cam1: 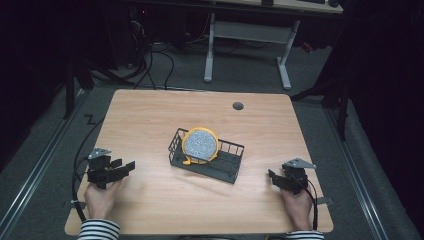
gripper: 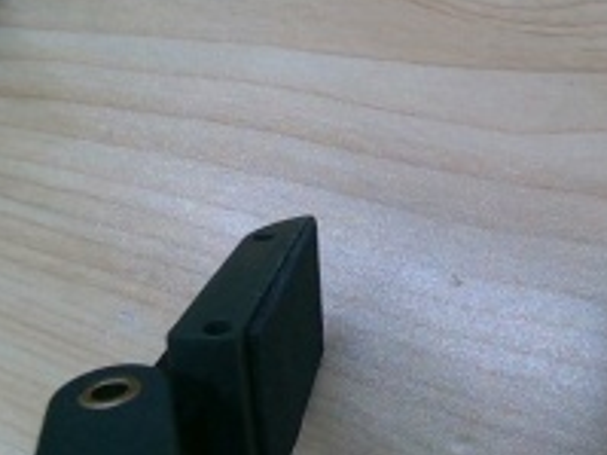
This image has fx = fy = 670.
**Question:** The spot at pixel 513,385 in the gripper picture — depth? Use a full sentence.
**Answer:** In camera coordinates, the spot at pixel 513,385 in the gripper picture has a depth of 9.8 cm.

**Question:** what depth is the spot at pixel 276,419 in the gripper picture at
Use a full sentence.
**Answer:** The depth of the spot at pixel 276,419 in the gripper picture is 7.3 cm.

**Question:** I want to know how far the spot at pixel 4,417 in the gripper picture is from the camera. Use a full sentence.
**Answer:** Along the camera's viewing axis, the spot at pixel 4,417 in the gripper picture is 11.1 cm out.

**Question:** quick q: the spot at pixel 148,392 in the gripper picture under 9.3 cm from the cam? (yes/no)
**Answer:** yes

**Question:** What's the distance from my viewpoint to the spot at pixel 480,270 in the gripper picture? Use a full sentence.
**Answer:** The camera sees the spot at pixel 480,270 in the gripper picture at a depth of 10.9 cm.

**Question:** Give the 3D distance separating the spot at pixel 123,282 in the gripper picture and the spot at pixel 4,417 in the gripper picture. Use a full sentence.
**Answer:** In the real scene, the spot at pixel 123,282 in the gripper picture and the spot at pixel 4,417 in the gripper picture are separated by 2.6 cm, point to point.

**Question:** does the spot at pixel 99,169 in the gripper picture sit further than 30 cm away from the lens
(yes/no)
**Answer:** no

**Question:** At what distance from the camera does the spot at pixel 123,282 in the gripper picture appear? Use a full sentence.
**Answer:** Looking through the camera, the spot at pixel 123,282 in the gripper picture is about 12.0 cm away.

